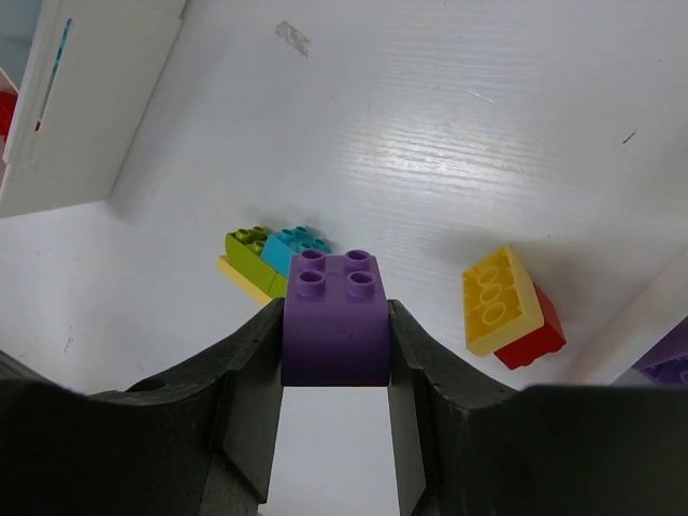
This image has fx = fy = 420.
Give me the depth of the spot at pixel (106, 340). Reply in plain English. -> Seen from the camera, the spot at pixel (106, 340) lies at a depth of 44cm.
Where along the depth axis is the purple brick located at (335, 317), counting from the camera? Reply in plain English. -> In this image, the depth of the purple brick located at (335, 317) is roughly 13cm.
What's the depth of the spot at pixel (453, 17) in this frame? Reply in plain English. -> The camera sees the spot at pixel (453, 17) at a depth of 23cm.
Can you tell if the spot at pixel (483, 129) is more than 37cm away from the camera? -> No
